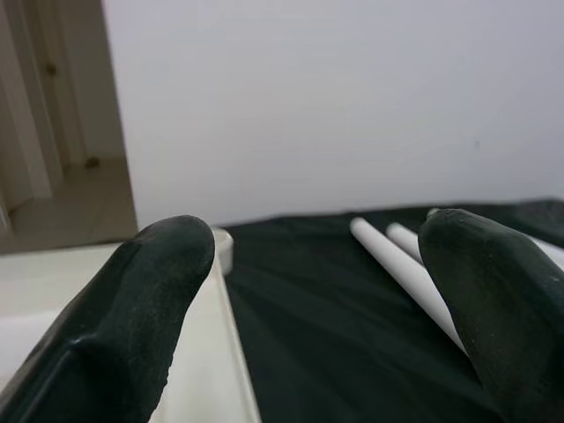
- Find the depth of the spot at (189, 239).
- Around 3.4 inches
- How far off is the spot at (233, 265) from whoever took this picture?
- Around 16.8 inches
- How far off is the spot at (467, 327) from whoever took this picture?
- Around 3.1 inches
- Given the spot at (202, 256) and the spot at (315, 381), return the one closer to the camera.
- The spot at (202, 256)
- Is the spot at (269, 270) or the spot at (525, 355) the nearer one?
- The spot at (525, 355)
